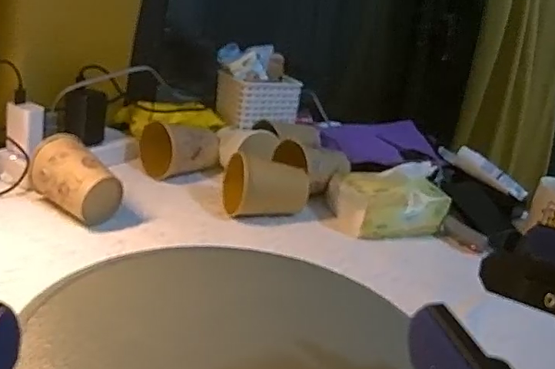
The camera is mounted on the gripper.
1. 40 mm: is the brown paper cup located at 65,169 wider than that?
yes
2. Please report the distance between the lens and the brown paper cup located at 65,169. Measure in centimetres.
44.2 cm
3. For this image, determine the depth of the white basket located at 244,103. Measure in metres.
0.645 m
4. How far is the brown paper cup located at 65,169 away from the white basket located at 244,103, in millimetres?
292 mm
